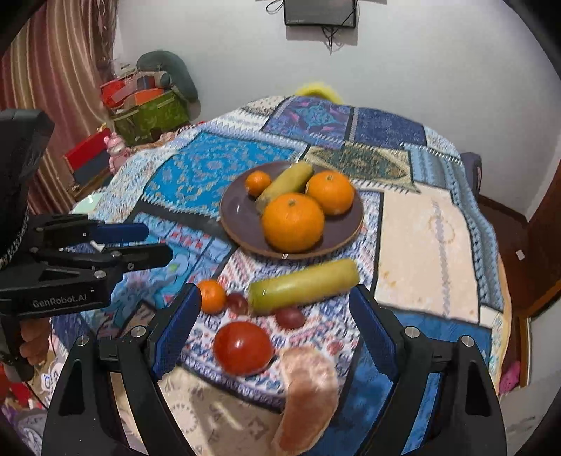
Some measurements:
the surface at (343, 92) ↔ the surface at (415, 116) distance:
47.7 cm
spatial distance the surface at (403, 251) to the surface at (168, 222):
32.8 cm
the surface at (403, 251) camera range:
24.6 cm
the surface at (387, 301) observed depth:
20.7 cm
